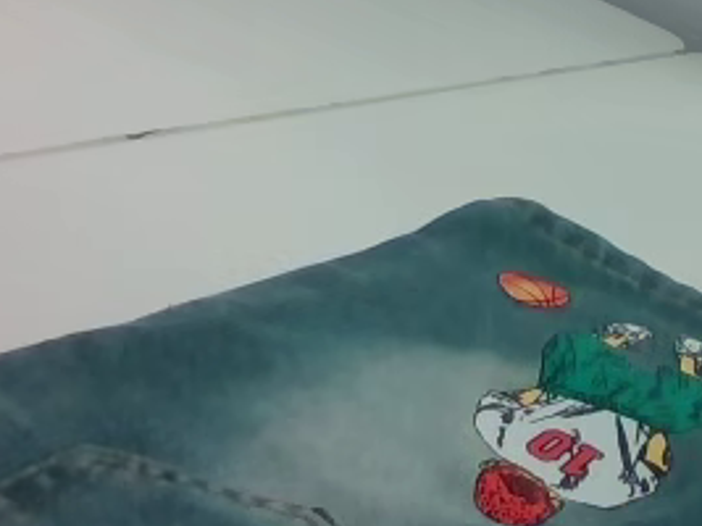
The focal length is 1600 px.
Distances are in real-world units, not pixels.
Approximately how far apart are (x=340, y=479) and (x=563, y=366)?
0.380 ft

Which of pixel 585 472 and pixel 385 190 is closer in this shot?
pixel 585 472

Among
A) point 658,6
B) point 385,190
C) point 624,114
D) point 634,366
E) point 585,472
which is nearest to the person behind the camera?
point 585,472

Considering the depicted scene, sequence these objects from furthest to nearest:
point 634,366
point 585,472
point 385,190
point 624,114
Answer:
point 624,114, point 385,190, point 634,366, point 585,472

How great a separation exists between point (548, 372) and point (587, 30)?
0.47 m

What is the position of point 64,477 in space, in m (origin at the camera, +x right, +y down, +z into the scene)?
(-0.069, 0.052, 0.401)

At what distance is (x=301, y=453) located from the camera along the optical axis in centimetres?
43.9

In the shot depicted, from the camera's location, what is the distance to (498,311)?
1.780 feet

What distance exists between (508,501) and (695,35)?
656mm

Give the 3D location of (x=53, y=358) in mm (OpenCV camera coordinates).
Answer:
(-79, 26, 443)

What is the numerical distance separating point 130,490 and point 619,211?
1.101 ft

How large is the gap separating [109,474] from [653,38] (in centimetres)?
64.4

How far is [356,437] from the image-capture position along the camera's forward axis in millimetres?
454

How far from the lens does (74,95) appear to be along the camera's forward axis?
2.125 ft

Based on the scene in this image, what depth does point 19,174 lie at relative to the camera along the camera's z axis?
0.57 meters

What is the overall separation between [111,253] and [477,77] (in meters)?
0.33

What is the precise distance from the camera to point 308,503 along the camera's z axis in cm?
42.0

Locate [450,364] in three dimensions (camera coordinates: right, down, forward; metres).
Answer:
(0.031, 0.032, 0.504)

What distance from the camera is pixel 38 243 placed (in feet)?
1.73

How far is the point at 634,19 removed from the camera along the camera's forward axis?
1007 millimetres

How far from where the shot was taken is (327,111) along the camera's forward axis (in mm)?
706

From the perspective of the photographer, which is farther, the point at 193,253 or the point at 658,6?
the point at 658,6
